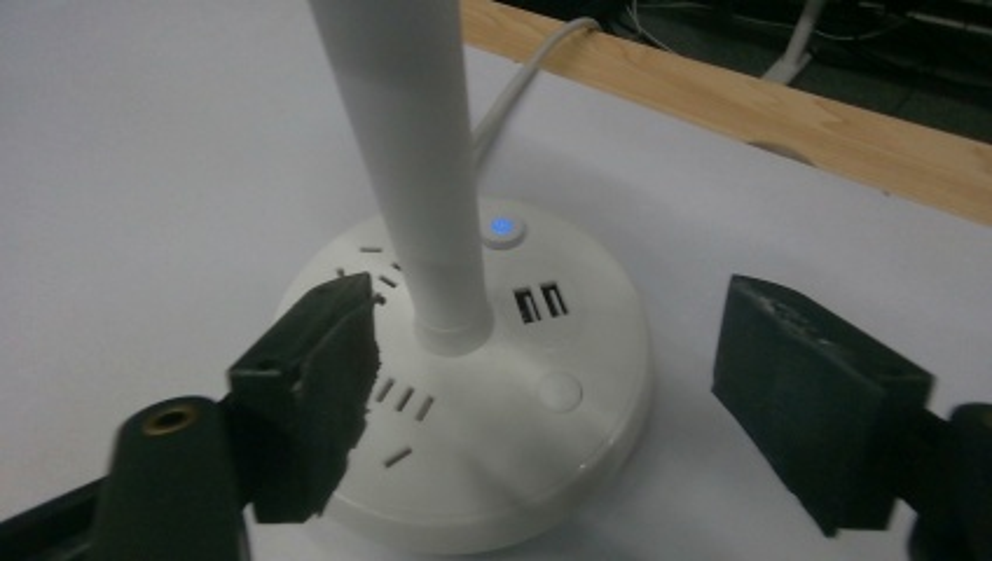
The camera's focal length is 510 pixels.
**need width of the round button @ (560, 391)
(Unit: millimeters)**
11

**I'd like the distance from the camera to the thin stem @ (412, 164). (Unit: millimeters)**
97

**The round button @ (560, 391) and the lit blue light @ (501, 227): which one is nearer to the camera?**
round button

